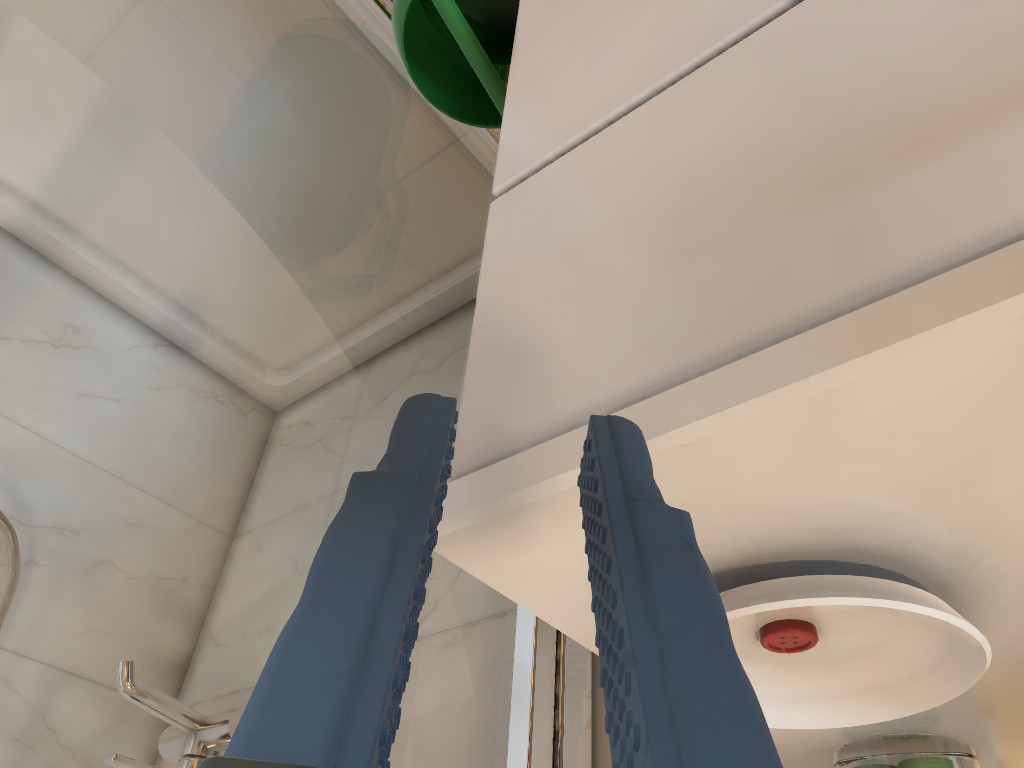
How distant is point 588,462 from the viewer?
154 mm

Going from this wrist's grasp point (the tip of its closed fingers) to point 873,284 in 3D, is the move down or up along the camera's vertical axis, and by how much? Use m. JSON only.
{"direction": "up", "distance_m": 0.036}

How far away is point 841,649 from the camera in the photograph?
27.0 cm

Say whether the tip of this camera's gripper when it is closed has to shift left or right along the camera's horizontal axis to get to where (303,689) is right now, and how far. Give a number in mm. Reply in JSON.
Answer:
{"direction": "left", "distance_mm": 24}

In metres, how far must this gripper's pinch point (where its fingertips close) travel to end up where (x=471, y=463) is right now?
0.087

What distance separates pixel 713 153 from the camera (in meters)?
0.264

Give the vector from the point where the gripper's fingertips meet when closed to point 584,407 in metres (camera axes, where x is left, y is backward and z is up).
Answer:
(-0.020, -0.064, 0.005)

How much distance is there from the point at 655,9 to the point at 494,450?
0.238 metres

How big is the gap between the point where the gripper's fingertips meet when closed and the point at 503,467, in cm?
6.7

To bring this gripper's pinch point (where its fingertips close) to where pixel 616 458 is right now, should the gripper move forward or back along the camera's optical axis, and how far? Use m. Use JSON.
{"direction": "back", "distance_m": 0.023}

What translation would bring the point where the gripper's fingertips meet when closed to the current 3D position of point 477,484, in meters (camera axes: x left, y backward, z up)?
(0.012, -0.069, -0.019)

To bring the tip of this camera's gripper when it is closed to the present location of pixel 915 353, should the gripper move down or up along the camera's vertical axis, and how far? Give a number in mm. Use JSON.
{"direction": "up", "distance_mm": 19}

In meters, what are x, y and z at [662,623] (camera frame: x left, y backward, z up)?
(-0.019, -0.100, -0.031)

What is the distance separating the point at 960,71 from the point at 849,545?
135 mm

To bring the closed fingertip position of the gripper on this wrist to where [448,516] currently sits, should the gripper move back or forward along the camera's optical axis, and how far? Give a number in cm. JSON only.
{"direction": "forward", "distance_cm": 7.0}

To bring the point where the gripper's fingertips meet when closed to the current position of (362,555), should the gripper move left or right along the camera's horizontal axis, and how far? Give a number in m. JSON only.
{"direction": "left", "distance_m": 0.022}

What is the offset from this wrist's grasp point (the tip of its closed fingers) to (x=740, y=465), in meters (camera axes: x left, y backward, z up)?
(-0.058, -0.034, -0.009)

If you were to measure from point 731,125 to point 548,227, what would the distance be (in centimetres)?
7.9

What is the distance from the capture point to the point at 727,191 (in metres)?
0.247

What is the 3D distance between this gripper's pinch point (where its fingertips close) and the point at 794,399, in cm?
6.7
